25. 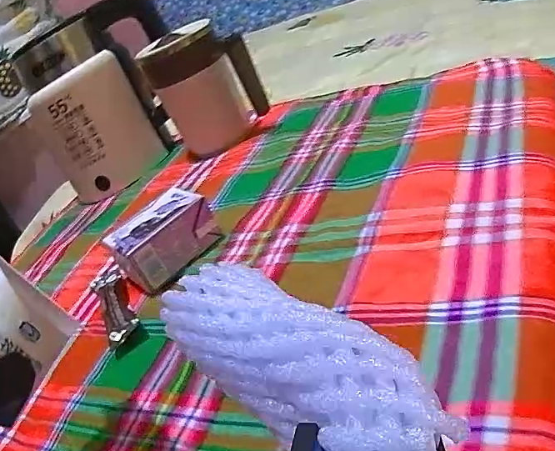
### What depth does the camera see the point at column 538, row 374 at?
I'd say 17.3 cm.

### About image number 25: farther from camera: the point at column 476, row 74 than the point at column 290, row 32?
nope

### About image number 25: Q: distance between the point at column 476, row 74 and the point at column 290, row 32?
Roughly 99.6 cm.

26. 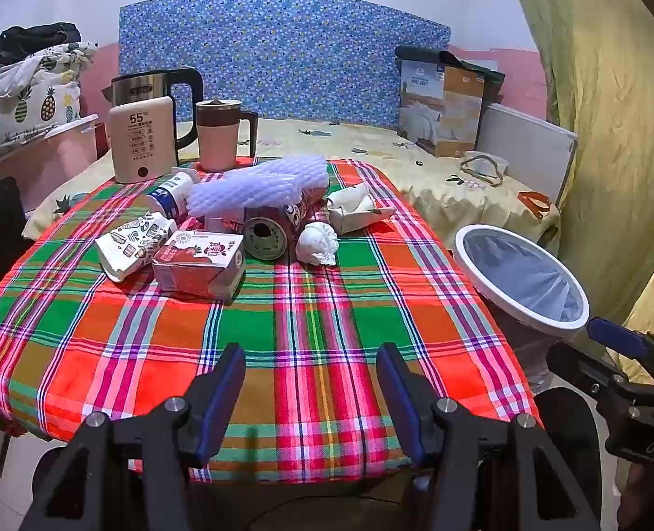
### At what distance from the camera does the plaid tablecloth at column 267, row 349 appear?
It's roughly 19.4 cm from the lens.

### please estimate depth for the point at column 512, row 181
That's 110.1 cm.

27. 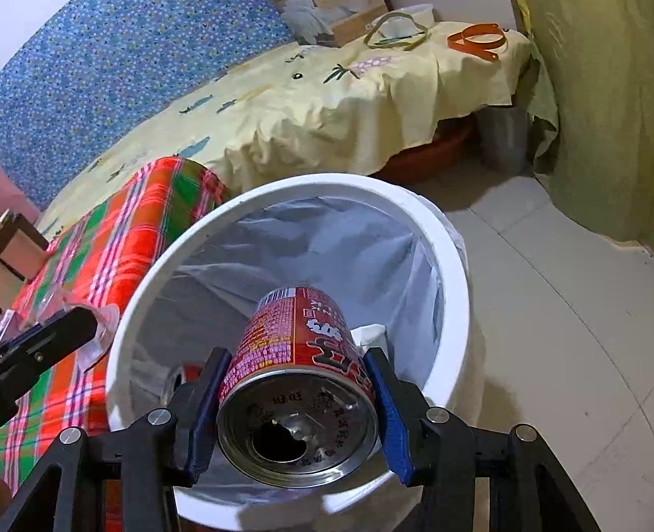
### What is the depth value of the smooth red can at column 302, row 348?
8.7 cm.

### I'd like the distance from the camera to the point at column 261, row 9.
That's 106.5 cm.

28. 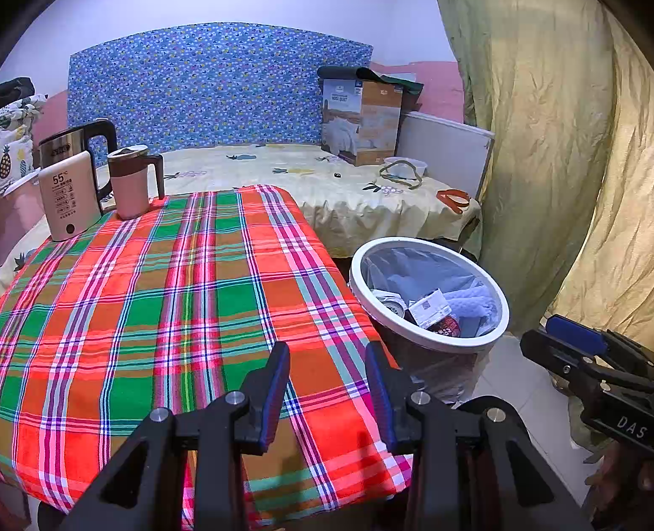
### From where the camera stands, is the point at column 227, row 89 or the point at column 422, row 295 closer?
Should be the point at column 422, row 295.

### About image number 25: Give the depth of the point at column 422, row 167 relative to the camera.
About 33.9 cm from the camera.

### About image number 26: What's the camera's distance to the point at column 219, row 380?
It's about 8.6 cm away.

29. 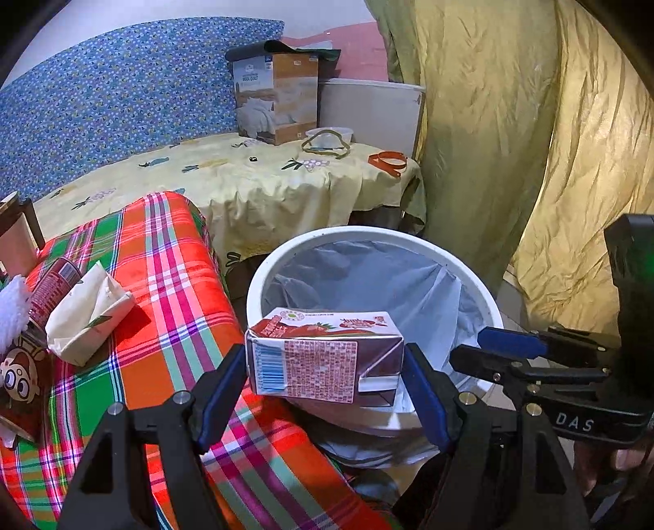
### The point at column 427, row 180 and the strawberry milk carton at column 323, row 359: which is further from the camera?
I'd go with the point at column 427, row 180.

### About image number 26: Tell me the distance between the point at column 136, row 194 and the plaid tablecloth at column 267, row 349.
They're about 37.7 cm apart.

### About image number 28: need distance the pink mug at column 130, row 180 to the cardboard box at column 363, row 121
116.8 cm or so.

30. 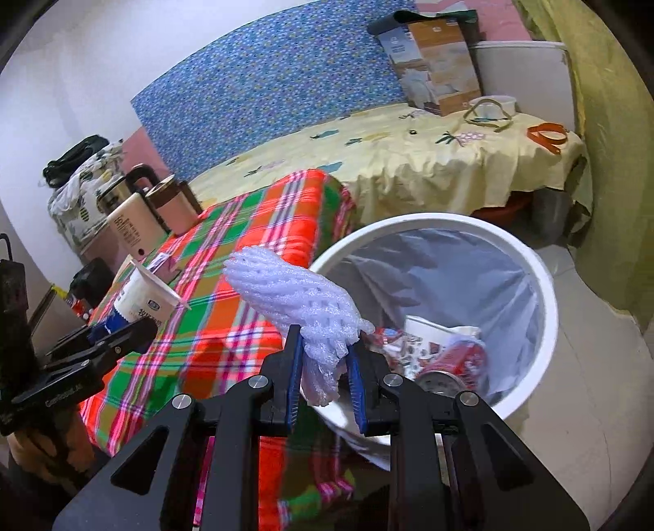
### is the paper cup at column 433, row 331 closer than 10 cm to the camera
nope

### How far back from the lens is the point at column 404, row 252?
The point at column 404, row 252 sits about 29.2 cm away.

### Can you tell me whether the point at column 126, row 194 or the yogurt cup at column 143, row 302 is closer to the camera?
The yogurt cup at column 143, row 302, it seems.

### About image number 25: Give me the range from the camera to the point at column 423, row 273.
Its depth is about 25.1 cm.

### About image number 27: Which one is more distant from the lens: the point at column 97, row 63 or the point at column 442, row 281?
The point at column 97, row 63, it's more distant.

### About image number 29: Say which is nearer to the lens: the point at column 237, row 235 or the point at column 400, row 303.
That's the point at column 400, row 303.

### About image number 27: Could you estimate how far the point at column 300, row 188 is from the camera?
The point at column 300, row 188 sits about 24.2 cm away.

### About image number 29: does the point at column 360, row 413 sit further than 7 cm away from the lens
yep

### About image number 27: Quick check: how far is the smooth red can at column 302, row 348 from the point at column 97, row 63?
~160.9 cm

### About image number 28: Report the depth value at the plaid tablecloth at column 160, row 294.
The plaid tablecloth at column 160, row 294 sits about 25.0 cm away.

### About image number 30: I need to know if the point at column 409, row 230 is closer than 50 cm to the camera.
yep

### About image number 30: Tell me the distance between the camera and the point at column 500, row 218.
I'd say 64.4 cm.

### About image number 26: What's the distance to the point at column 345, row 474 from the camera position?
It's about 13.2 cm away.

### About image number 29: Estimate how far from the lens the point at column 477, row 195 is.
Estimated at 75.2 cm.

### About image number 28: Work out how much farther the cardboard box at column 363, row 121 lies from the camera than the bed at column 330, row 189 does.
The gap is 37.0 cm.

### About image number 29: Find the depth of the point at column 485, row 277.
The camera is 89.4 cm from the point at column 485, row 277.

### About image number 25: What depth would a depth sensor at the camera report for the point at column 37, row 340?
19.4 cm.

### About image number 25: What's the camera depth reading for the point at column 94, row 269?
Around 43.3 cm.

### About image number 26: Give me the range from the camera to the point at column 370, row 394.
Somewhere near 17.4 cm.

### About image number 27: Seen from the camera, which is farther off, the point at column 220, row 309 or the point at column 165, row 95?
That would be the point at column 165, row 95.

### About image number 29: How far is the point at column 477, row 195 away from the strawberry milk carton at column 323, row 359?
Straight line: 92.1 cm.

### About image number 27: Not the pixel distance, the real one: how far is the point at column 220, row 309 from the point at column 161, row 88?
Looks like 138.1 cm.

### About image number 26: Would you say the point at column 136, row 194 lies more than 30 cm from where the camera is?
yep

